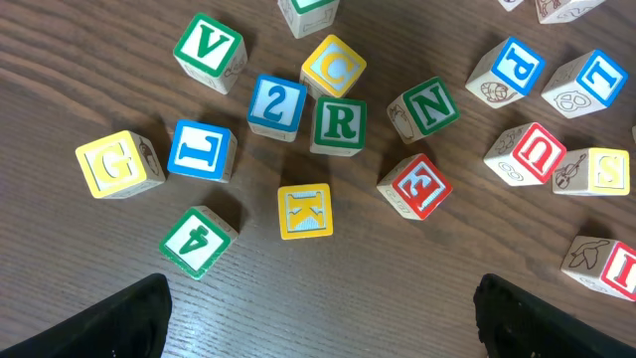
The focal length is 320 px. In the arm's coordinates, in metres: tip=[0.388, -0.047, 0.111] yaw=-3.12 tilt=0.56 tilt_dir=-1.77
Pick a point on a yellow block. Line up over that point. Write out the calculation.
Yellow block: at (305, 219)
Going straight down, the gripper lands at: (293, 246)
Error right in the image ≈ 0.004 m
Error up in the image ≈ 0.019 m
Image right, in the arm's axes = (cos(yaw), sin(yaw)) = (cos(-3.12), sin(-3.12)) = (-1.000, -0.022)
Image up, in the arm's axes = (-sin(yaw), cos(yaw)) = (0.022, -1.000)
Move = error right · image right + error up · image up = 0.004 · (-1.000, -0.022) + 0.019 · (0.022, -1.000) = (-0.004, -0.019) m
Goal = tip + move = (0.388, -0.047) + (-0.004, -0.019) = (0.384, -0.066) m
Length of the move = √((-0.004)² + (-0.019)²) = 0.019 m
Lined up before moving (within 0.02 m)? 0.019 < 0.02, so yes
